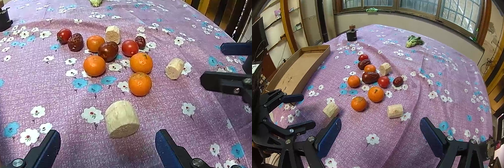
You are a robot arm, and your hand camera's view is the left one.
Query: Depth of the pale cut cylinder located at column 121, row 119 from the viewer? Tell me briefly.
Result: Somewhere near 14.9 cm.
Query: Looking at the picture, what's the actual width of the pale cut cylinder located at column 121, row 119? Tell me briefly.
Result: It measures about 3.4 cm.
